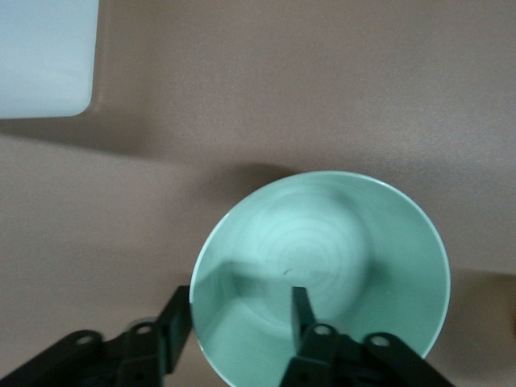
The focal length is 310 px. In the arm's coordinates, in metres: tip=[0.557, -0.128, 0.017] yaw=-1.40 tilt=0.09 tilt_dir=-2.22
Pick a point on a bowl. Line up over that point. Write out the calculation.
Bowl: pixel (339, 243)
Spot straight below the gripper: (241, 300)
Error right in the picture ≈ 0.058 m
Error up in the picture ≈ 0.032 m
Picture right, in the arm's axes = (cos(yaw), sin(yaw)) = (cos(-1.40), sin(-1.40)) = (0.170, -0.985)
Picture up, in the arm's axes = (-sin(yaw), cos(yaw)) = (0.985, 0.170)
Move = error right * picture right + error up * picture up = 0.058 * (0.170, -0.985) + 0.032 * (0.985, 0.170) = (0.041, -0.052) m
Target = tip + move = (0.557, -0.128) + (0.041, -0.052) = (0.598, -0.180) m
Length of the move = sqrt(0.041^2 + (-0.052)^2) = 0.066 m
Already lined up (within 0.02 m)? 0.066 >= 0.02, so no
